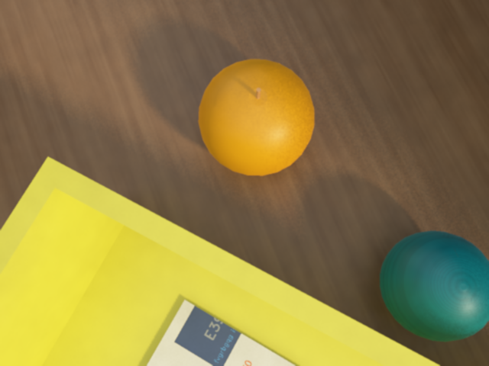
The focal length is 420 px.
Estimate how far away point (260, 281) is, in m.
0.176
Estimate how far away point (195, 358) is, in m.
0.276
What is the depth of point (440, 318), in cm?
23.1
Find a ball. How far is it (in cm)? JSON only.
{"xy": [436, 286], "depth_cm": 23.0}
